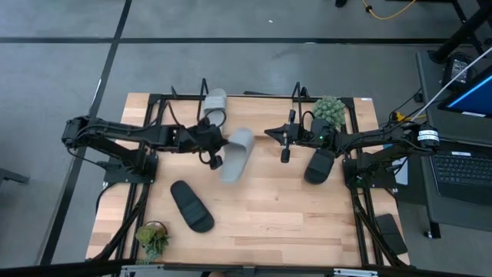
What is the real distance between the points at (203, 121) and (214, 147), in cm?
10.3
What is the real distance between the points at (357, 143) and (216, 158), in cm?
45.6
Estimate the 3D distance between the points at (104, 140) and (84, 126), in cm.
8.8
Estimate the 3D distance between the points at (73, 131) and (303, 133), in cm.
70.4
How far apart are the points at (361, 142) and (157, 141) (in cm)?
62.3
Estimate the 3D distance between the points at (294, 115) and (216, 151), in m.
0.303
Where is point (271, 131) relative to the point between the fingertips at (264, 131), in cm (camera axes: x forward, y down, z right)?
-0.9, 0.0, 2.4
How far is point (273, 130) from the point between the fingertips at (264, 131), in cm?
3.2
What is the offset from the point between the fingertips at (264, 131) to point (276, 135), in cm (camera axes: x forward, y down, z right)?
-2.1, 1.4, 3.9
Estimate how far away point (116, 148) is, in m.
0.836
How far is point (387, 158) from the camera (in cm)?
82.5
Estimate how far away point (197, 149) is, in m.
0.799
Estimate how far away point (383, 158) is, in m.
0.831
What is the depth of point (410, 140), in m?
0.728
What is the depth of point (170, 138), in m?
0.736
